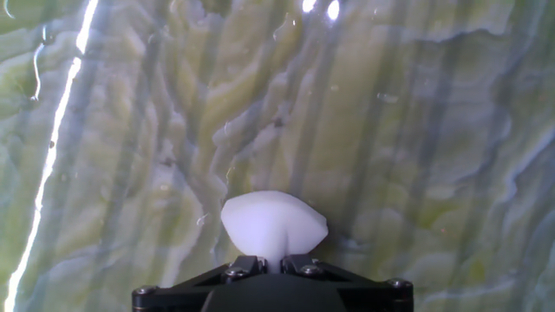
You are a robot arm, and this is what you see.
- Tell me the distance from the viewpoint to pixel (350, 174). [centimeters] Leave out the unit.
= 26.8
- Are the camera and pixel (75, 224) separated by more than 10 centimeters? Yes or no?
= yes
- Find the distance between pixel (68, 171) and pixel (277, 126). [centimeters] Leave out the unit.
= 15.1
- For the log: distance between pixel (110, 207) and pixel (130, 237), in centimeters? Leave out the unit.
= 2.6
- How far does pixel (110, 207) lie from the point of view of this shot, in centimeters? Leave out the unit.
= 27.7
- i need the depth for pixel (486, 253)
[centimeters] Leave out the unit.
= 26.2
